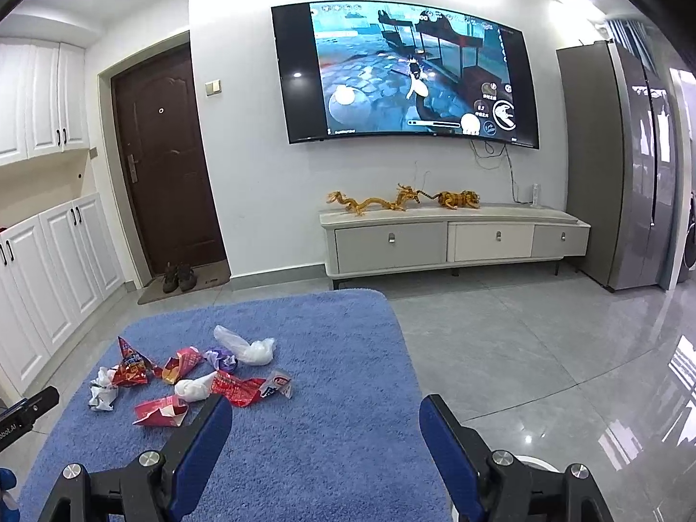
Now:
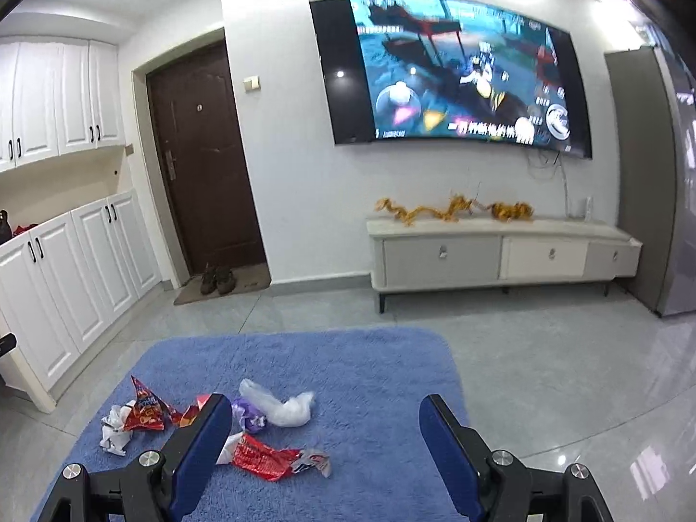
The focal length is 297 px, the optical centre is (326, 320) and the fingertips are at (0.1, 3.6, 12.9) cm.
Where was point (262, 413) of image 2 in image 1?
[233, 353]
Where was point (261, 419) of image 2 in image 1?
[232, 358]
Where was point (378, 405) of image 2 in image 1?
[329, 345]
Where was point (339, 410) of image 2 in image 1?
[297, 351]
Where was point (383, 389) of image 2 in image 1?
[333, 334]
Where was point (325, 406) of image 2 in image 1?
[284, 350]
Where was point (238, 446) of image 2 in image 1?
[214, 380]
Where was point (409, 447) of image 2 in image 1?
[357, 372]
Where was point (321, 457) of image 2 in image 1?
[284, 379]
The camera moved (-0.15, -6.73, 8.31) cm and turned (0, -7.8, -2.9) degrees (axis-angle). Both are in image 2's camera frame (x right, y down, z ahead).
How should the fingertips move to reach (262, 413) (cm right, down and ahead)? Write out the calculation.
Match in image 1: (233, 353)
Lens distortion: small
Without the rotation = (233, 353) rotated by (0, 7.8, 2.9) degrees = (274, 348)
Parallax in y = 348 - 413 = -65 px
Pixels from centre = 348 - 320 = 28 px
Depth = (focal length · move down - pixels from centre · move ahead) / parallax = (297 · (-6.73) - 28 · 8.31) / (-65) = (-1998.81 - 232.68) / (-65) = -2231.49 / (-65) = 34.3 cm
Right of the camera ≈ -7.7 cm
Down from the camera ≈ 11.3 cm
From the fingertips = (right, down, depth) - fingertips = (-7.7, 11.3, 34.3) - (0.1, 3.6, 12.9) = (-7.8, 7.7, 21.4) cm
Is that point where the fingertips would close? no
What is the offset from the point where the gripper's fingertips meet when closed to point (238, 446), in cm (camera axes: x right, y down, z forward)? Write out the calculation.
Match in image 1: (214, 380)
Lens distortion: too large to triangulate
Depth ≈ 29.8 cm
Right of the camera ≈ -9.7 cm
Down from the camera ≈ 13.9 cm
From the fingertips = (right, down, depth) - fingertips = (-9.7, 13.9, 29.8) - (0.1, 3.6, 12.9) = (-9.8, 10.3, 16.9) cm
Is that point where the fingertips would close? no
